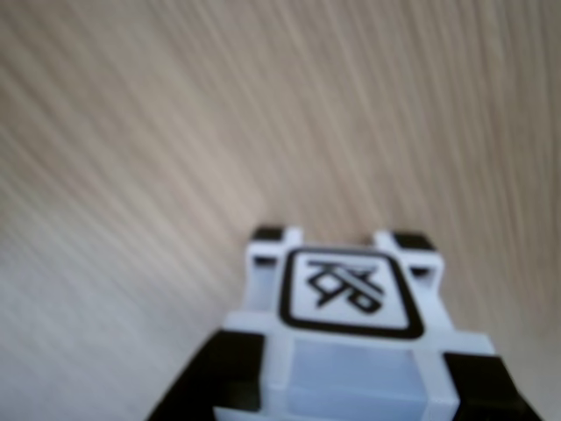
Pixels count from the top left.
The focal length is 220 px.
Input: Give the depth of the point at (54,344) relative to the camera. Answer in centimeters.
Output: approx. 8.3 cm
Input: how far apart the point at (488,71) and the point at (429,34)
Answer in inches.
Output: approx. 1.3 in
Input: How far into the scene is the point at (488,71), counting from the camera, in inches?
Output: approx. 3.3 in
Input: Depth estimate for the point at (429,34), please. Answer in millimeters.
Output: approx. 73 mm
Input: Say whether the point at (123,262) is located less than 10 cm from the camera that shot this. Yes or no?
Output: yes
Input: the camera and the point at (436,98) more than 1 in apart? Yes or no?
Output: yes
